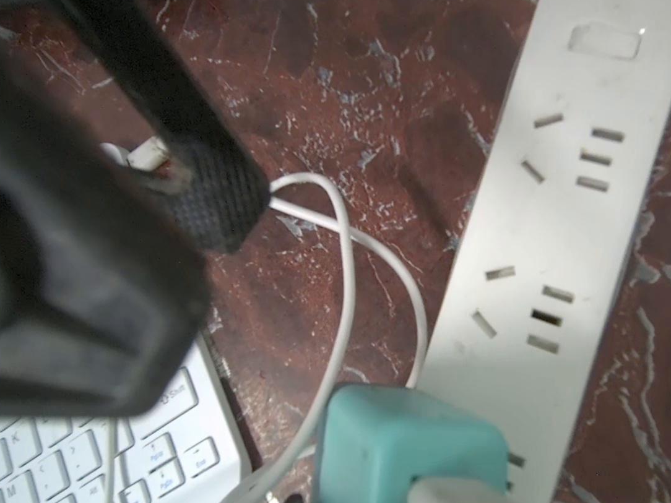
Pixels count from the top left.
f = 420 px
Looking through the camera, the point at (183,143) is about 0.08 meters away.
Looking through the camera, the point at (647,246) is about 0.12 meters away.
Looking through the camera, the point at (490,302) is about 0.11 meters away.
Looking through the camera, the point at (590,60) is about 0.11 meters away.
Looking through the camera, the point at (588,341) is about 0.10 meters away.
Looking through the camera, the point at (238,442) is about 0.15 meters away.
